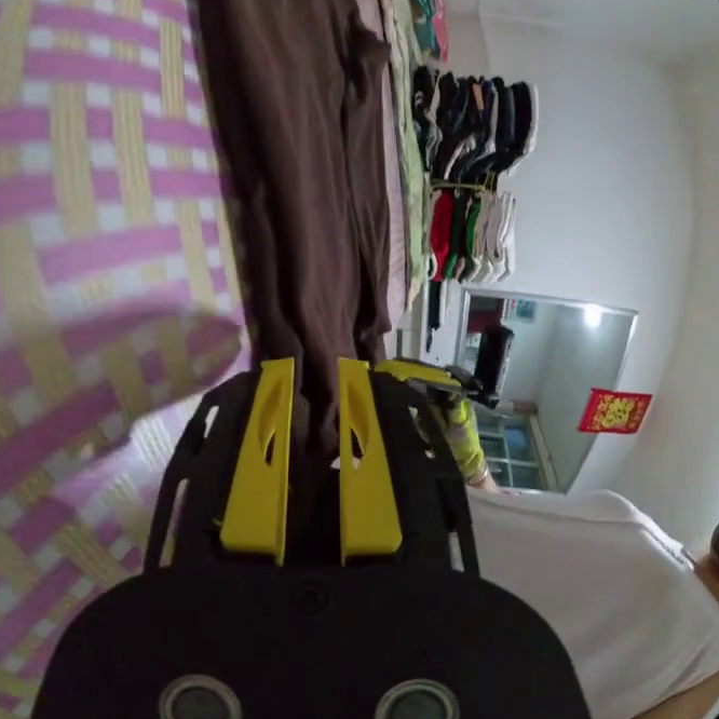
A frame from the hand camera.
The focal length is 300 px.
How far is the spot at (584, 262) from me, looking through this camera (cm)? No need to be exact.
208 centimeters.
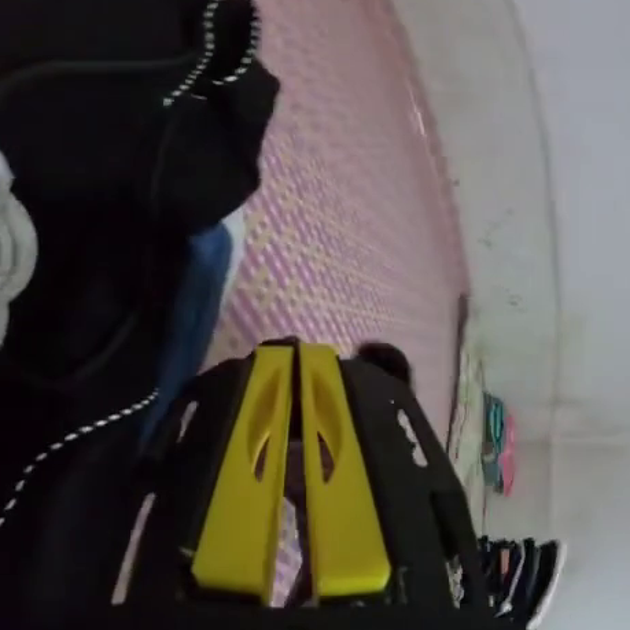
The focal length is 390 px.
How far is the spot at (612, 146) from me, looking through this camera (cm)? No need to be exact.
128 centimeters.
